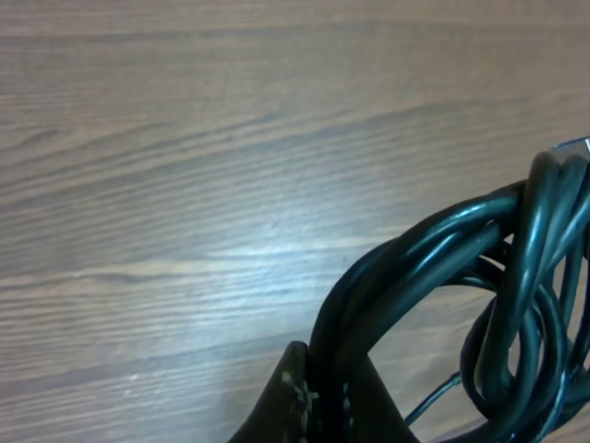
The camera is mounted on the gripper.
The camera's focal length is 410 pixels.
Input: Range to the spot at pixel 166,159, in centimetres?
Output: 35.5
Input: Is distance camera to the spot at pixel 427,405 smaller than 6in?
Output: No.
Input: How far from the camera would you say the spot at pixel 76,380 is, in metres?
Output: 0.306
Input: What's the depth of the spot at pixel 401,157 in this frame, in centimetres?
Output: 37.4
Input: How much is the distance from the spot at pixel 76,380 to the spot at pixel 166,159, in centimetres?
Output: 17.9
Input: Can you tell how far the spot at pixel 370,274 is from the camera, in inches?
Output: 3.1
